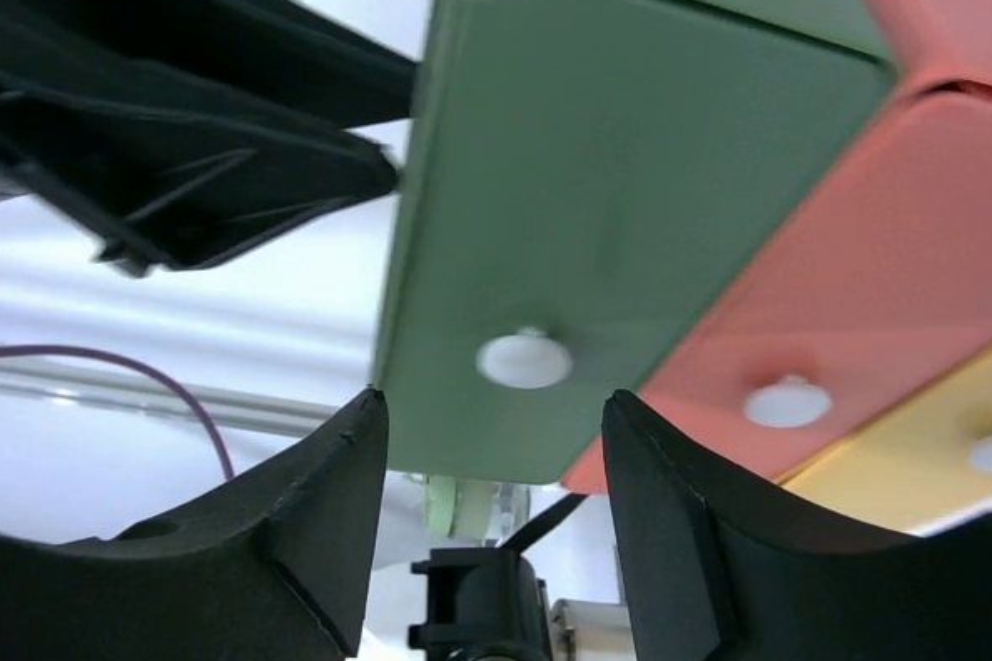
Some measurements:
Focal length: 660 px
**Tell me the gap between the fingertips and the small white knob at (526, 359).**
about 1.5 cm

